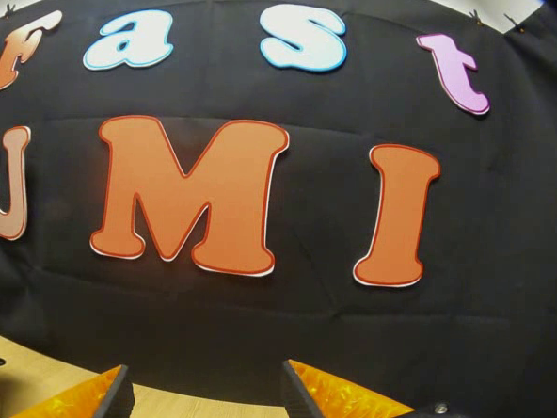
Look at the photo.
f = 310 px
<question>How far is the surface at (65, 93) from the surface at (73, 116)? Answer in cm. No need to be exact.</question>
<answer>9</answer>
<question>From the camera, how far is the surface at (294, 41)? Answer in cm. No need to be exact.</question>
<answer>54</answer>
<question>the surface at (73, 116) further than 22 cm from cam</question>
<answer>Yes.</answer>
